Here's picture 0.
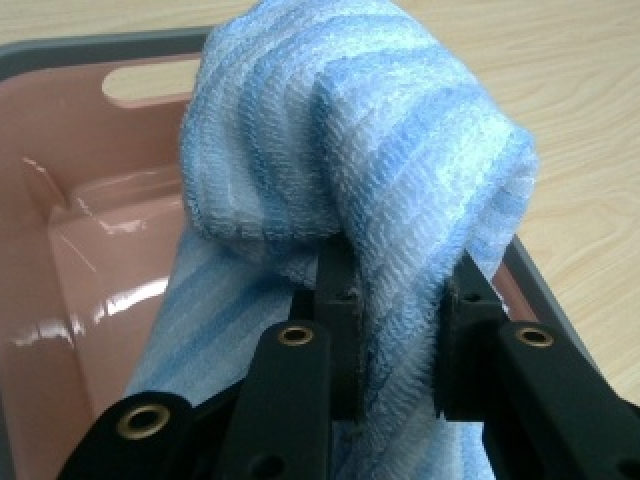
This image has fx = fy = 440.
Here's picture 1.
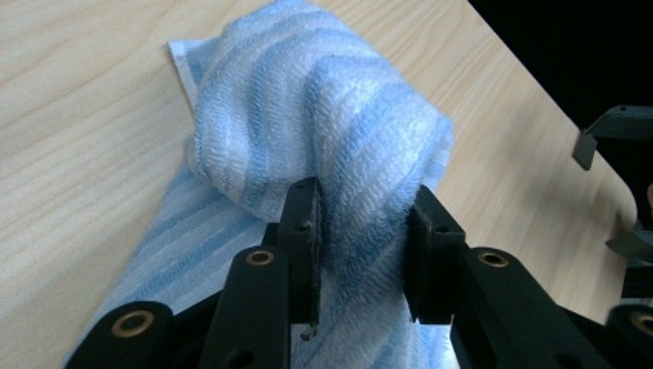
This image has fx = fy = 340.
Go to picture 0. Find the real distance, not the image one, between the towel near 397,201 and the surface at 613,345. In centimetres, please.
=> Around 27.7cm.
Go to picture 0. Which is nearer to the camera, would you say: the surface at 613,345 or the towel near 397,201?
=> The towel near 397,201.
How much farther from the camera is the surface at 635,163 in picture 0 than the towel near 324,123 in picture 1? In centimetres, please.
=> 27.2cm.
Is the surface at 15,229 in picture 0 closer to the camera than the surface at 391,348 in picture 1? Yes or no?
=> No.
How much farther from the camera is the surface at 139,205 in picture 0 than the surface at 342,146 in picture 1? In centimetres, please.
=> 15.7cm.
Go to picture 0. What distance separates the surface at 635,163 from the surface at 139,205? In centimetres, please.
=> Around 40.5cm.
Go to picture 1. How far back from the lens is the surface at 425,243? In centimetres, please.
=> Around 7.7cm.
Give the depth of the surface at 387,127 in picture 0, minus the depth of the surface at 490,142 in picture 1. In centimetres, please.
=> -18.1cm.
